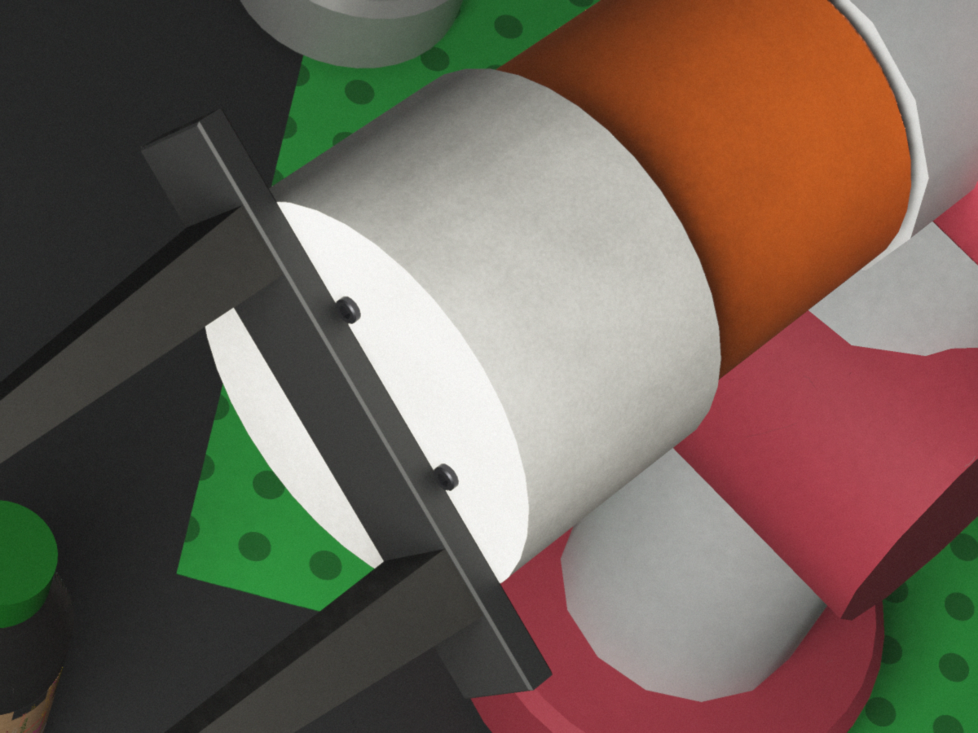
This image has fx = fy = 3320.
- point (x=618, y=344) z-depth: 57.1 centimeters
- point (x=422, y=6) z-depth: 107.1 centimeters
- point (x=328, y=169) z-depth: 57.7 centimeters
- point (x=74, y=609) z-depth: 96.5 centimeters
